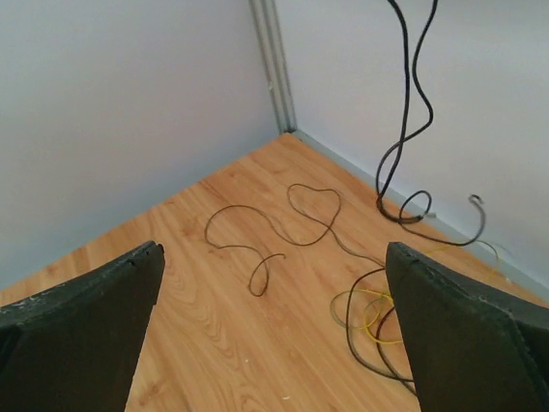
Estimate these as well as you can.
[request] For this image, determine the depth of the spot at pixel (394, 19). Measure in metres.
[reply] 0.435
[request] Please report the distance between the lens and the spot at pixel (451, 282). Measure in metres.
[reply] 0.100
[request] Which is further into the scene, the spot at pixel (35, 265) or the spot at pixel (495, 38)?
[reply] spot at pixel (35, 265)
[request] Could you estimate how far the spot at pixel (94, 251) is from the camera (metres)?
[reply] 0.638
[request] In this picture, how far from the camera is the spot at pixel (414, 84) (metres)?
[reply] 0.463
